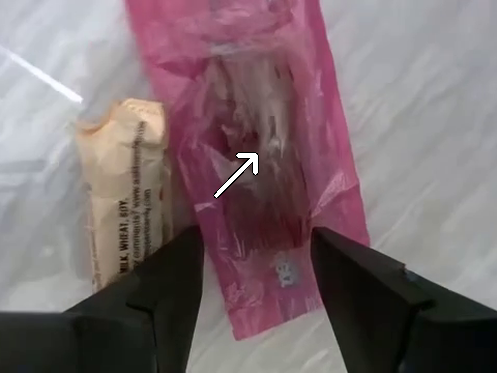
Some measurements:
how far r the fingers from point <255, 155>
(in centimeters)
3.3 centimeters.
